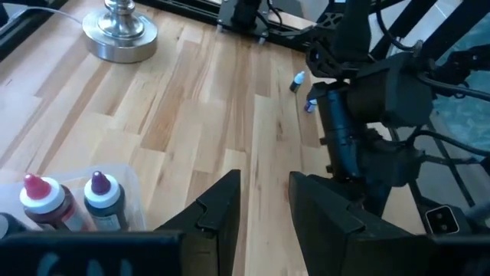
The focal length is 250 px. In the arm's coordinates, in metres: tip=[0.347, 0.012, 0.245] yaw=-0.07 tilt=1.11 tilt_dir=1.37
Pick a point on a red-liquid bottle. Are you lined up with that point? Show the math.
Red-liquid bottle: pixel (51, 208)
Spot straight below the gripper: below the image
Offset right in the image: about -0.145 m
Offset up in the image: about 0.039 m
Image right, in the arm's axes = (cos(yaw), sin(yaw)) = (cos(-0.07), sin(-0.07)) = (0.998, -0.070)
Image up, in the arm's axes = (-sin(yaw), cos(yaw)) = (0.070, 0.998)
Move = offset right * image right + offset up * image up = -0.145 * (0.998, -0.070) + 0.039 * (0.070, 0.998) = (-0.142, 0.049) m
Target = tip + move = (0.347, 0.012) + (-0.142, 0.049) = (0.205, 0.061) m
Distance to move = sqrt((-0.142)^2 + 0.049^2) = 0.150 m
Lined up (within 0.02 m)? 0.150 >= 0.02, so no
